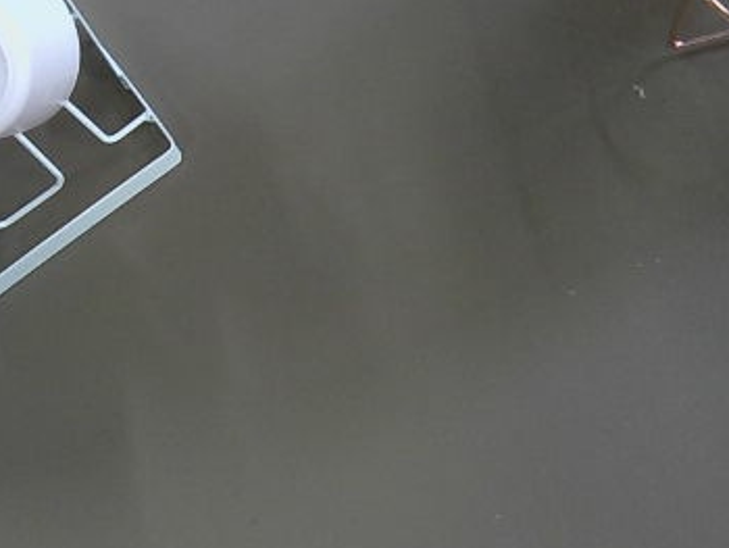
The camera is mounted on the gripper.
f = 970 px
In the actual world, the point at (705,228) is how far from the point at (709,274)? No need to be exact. Roughly 22mm.
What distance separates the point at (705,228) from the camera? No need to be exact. Around 456mm.
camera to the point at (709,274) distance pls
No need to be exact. It's roughly 449mm from the lens.
